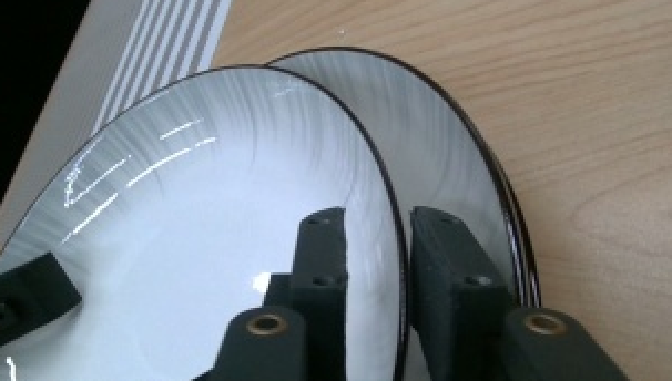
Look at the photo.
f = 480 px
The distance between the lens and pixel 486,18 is 6.7 inches.
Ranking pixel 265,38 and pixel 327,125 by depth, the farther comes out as pixel 265,38.
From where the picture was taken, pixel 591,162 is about 4.9 inches away.
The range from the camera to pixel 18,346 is 7.2 inches.
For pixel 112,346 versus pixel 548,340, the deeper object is pixel 112,346.
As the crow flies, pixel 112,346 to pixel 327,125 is 4.7 inches.
